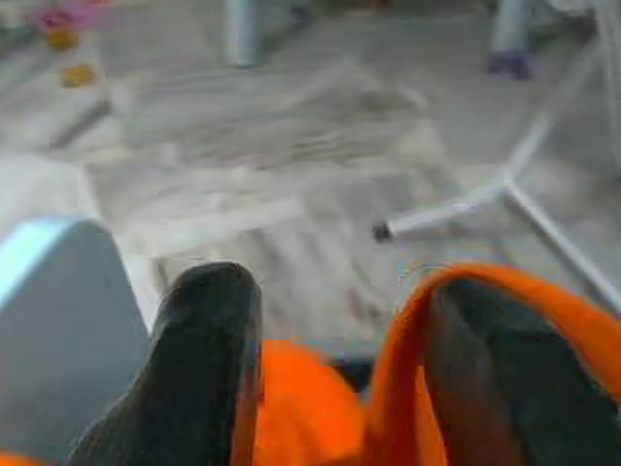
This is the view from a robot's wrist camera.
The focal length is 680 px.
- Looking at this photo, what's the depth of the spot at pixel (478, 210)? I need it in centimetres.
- The depth is 121.6 centimeters.
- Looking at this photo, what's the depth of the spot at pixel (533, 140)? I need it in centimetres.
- The depth is 105.5 centimeters.
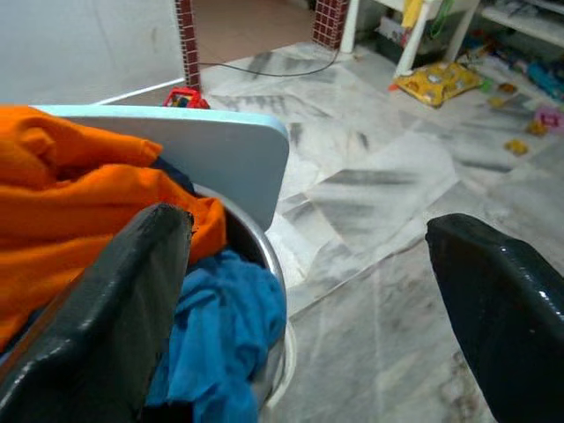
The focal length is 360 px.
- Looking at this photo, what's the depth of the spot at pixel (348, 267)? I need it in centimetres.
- The depth is 99.8 centimeters.
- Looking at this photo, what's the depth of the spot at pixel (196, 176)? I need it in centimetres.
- The depth is 44.2 centimeters.
